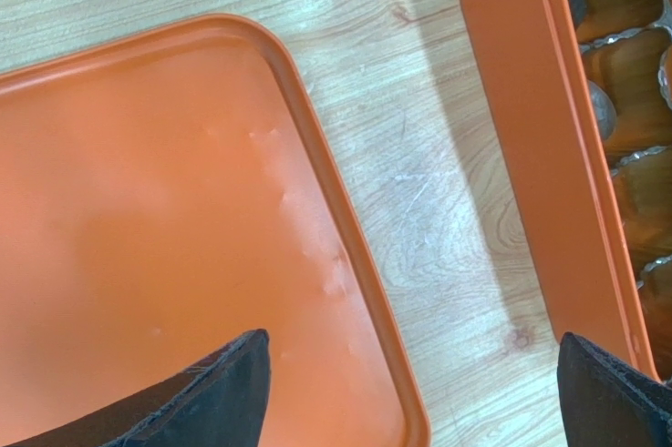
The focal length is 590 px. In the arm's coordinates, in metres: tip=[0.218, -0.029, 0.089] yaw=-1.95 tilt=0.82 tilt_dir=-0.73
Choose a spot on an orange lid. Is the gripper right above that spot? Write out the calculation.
Orange lid: pixel (31, 216)
Going straight down, the gripper lands at: (339, 301)
Offset right in the image ≈ -0.100 m
Offset up in the image ≈ 0.032 m
Image right, in the arm's axes = (cos(yaw), sin(yaw)) = (cos(-1.95), sin(-1.95)) = (-0.370, -0.929)
Image up, in the arm's axes = (-sin(yaw), cos(yaw)) = (0.929, -0.370)
Move = offset right × image right + offset up × image up = -0.100 × (-0.370, -0.929) + 0.032 × (0.929, -0.370) = (0.067, 0.081) m
Goal = tip + move = (0.218, -0.029) + (0.067, 0.081) = (0.285, 0.052) m
Length of the move = √(0.067² + 0.081²) = 0.105 m
Lined up (within 0.02 m)? 0.105 ≥ 0.02, so no
